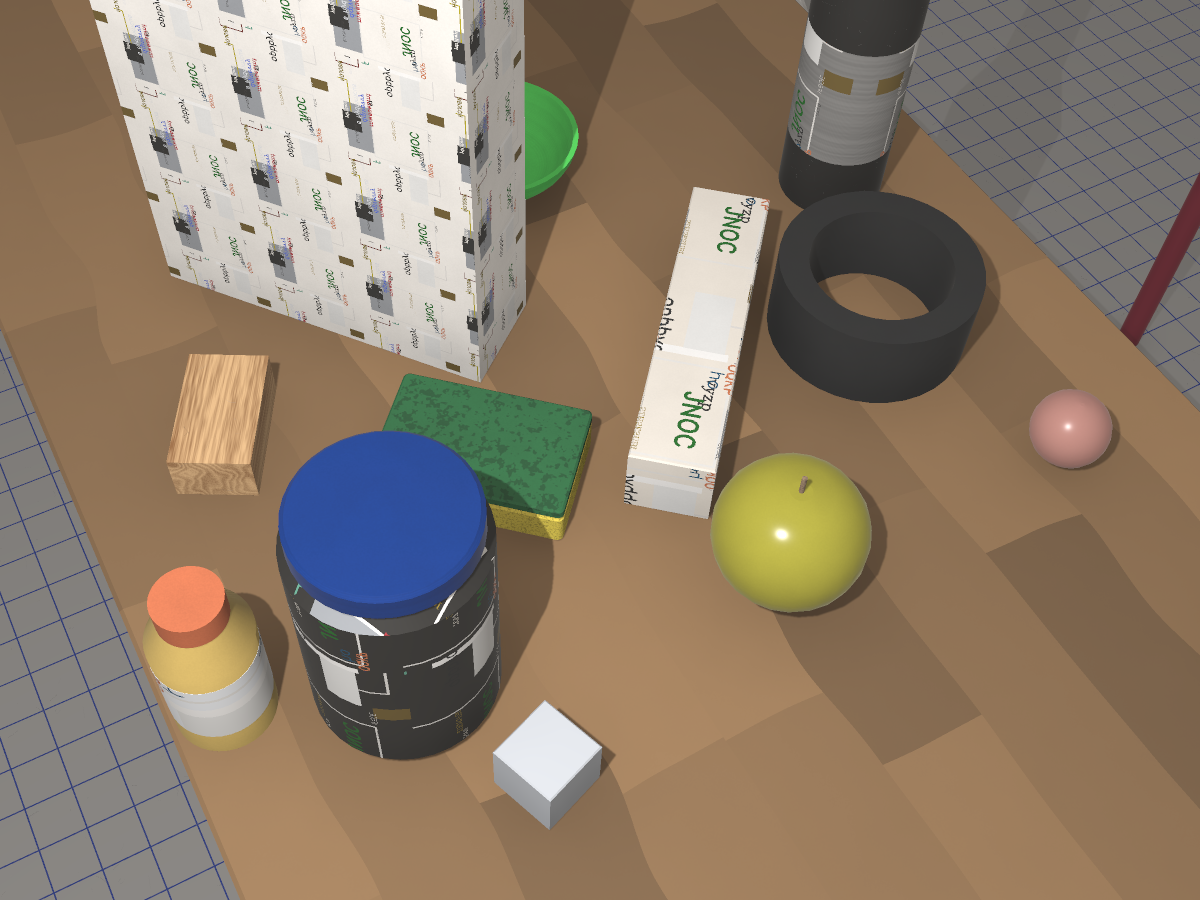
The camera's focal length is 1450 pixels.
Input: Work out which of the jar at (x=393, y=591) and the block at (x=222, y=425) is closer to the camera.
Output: The jar.
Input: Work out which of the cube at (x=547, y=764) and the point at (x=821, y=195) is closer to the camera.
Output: The cube at (x=547, y=764).
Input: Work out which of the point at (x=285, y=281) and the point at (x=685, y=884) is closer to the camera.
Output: The point at (x=685, y=884).
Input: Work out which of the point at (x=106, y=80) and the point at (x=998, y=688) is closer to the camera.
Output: The point at (x=998, y=688).
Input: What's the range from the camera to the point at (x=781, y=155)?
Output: 0.868 m.
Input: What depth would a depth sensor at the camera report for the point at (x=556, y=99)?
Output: 0.848 m.
